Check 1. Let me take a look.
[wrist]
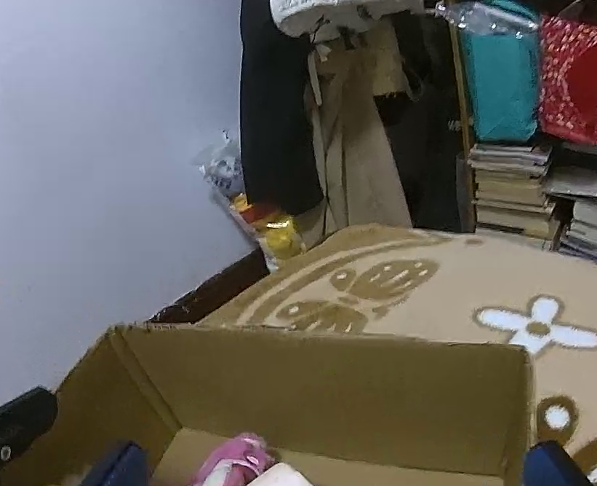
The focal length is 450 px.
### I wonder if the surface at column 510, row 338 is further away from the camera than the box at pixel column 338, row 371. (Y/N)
Y

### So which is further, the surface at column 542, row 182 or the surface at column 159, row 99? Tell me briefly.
The surface at column 159, row 99 is farther.

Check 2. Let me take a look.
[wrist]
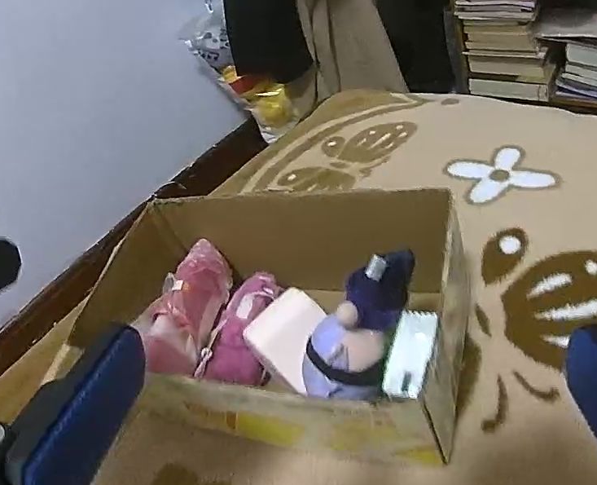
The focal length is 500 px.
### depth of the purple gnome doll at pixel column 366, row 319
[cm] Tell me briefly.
26.7 cm from the camera.

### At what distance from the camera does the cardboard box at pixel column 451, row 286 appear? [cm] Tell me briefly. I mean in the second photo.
I'd estimate 27.2 cm.

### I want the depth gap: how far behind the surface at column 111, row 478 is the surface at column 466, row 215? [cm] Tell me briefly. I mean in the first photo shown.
by 102.5 cm

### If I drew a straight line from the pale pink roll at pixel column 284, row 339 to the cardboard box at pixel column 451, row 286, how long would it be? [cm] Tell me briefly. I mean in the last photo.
Estimated: 11.3 cm.

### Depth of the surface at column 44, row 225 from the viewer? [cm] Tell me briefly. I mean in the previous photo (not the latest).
Approximately 97.1 cm.

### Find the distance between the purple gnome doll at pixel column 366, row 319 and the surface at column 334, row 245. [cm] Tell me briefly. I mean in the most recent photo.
My estimate is 11.2 cm.

